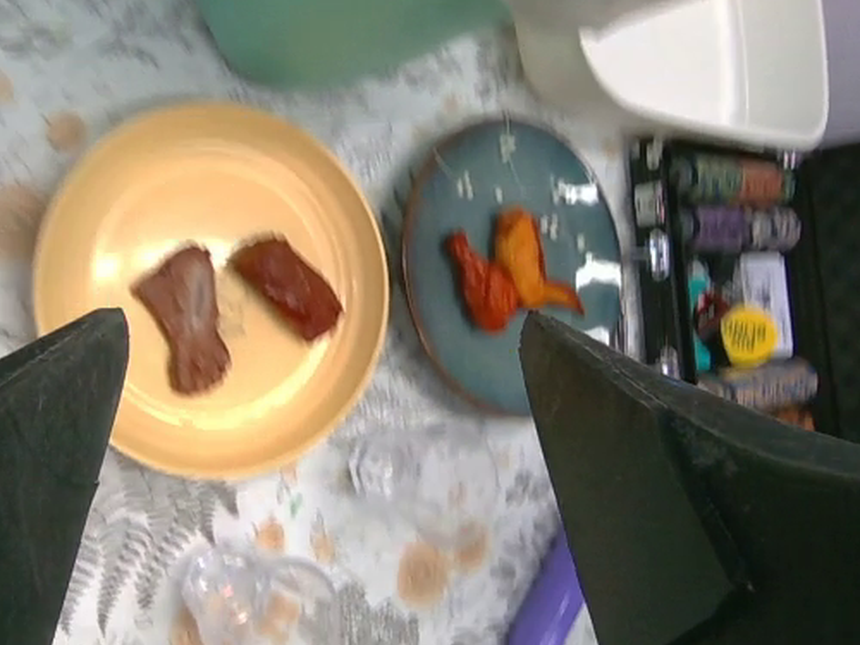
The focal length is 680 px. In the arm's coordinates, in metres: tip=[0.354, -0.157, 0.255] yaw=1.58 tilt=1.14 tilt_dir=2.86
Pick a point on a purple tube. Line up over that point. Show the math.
Purple tube: at (552, 604)
Where the gripper would land: (84, 347)
Gap right in the image ≈ 0.311 m
Gap up in the image ≈ -0.167 m
Image right, in the arm's axes = (cos(yaw), sin(yaw)) = (cos(1.58), sin(1.58)) = (-0.009, 1.000)
Image up, in the arm's axes = (-sin(yaw), cos(yaw)) = (-1.000, -0.009)
Move = gap right × image right + gap up × image up = 0.311 × (-0.009, 1.000) + (-0.167) × (-1.000, -0.009) = (0.164, 0.313) m
Goal = tip + move = (0.354, -0.157) + (0.164, 0.313) = (0.518, 0.156) m
Distance to move = √(0.164² + 0.313²) = 0.353 m
Lined up already (within 0.02 m)? 0.353 ≥ 0.02, so no
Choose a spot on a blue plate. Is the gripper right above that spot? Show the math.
Blue plate: at (503, 162)
Where the gripper would land: (84, 347)
Gap right in the image ≈ 0.276 m
Gap up in the image ≈ 0.138 m
Image right, in the arm's axes = (cos(yaw), sin(yaw)) = (cos(1.58), sin(1.58)) = (-0.009, 1.000)
Image up, in the arm's axes = (-sin(yaw), cos(yaw)) = (-1.000, -0.009)
Move = gap right × image right + gap up × image up = 0.276 × (-0.009, 1.000) + 0.138 × (-1.000, -0.009) = (-0.140, 0.275) m
Goal = tip + move = (0.354, -0.157) + (-0.140, 0.275) = (0.214, 0.118) m
Distance to move = √((-0.140)² + 0.275²) = 0.309 m
Lined up (within 0.02 m)? 0.309 ≥ 0.02, so no
